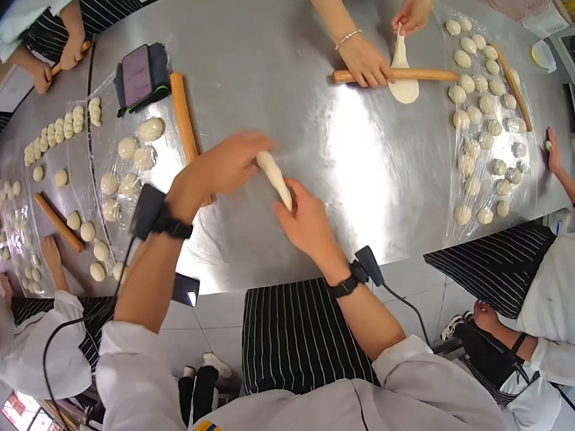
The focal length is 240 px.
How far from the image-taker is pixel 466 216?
484mm

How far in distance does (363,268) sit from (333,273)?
51mm

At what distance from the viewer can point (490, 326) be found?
56.1cm

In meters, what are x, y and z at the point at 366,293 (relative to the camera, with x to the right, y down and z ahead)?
(0.133, 0.133, 0.375)

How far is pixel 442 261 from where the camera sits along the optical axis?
880 millimetres

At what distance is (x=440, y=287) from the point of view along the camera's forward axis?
1.50 m

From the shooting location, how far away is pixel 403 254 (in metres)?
0.53

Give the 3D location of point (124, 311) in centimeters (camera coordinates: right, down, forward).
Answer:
(-22.5, 12.6, 25.0)

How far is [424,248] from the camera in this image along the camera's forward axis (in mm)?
522

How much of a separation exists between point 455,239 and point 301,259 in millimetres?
405

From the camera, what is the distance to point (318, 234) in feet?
1.28

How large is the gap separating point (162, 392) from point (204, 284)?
38.5 centimetres

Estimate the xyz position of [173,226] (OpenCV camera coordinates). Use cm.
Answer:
(-15.2, 1.4, 29.2)

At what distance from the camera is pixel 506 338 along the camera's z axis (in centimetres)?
48.5

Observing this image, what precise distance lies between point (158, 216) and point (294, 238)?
217 millimetres

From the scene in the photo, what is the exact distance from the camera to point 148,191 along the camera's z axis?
26.8 cm
